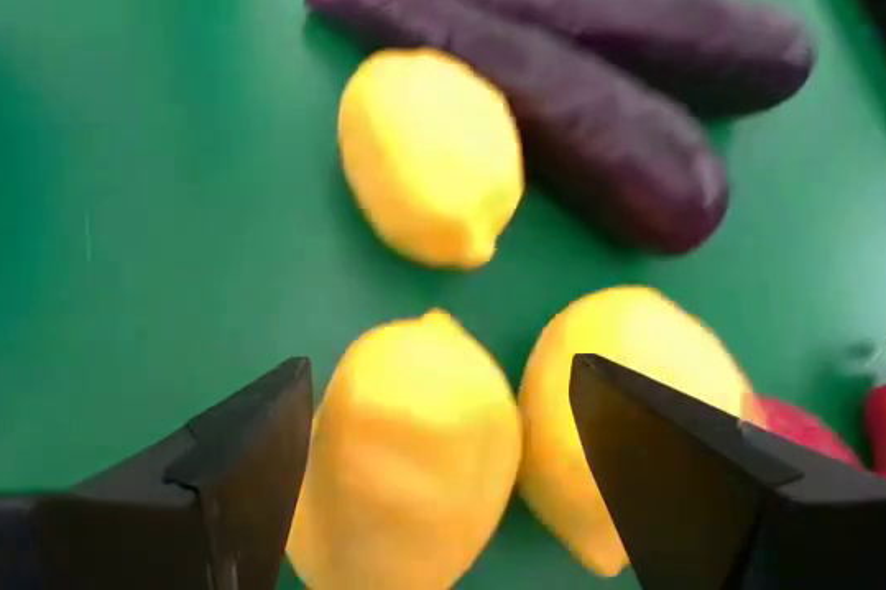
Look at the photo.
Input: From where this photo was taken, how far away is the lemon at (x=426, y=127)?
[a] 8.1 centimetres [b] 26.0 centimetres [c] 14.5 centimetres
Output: c
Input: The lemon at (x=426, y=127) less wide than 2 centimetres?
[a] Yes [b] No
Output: b
